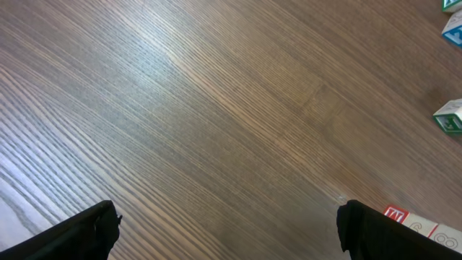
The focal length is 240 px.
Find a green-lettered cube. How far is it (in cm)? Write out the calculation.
Location: (448, 115)
Edges: (447, 103), (447, 133)
Span in the image = 133 − 103 = 30 px
Physical span ≈ 3.7 cm
Depth = focal length × physical span / span in the image = 240 × 3.7 / 30 = 29.6 cm
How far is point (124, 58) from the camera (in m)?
0.268
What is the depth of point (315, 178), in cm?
27.9
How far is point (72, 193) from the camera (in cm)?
25.9
